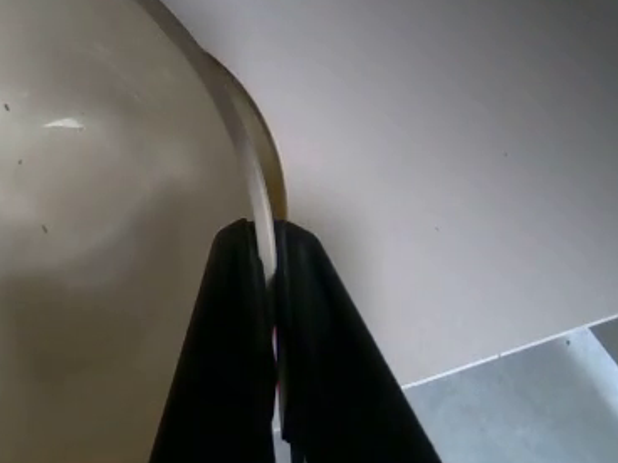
- Which of the surface at (491,438) and the surface at (380,270) is the camera farther from?
A) the surface at (380,270)
B) the surface at (491,438)
- B) the surface at (491,438)
- How far are the surface at (454,133) and the surface at (491,438) from each other?
A) 18.0 inches
B) 5.8 inches
C) 3.3 inches
D) 10.2 inches
- A) 18.0 inches
- dist the surface at (405,270) to the surface at (380,270), in inches?
- 0.3 inches.
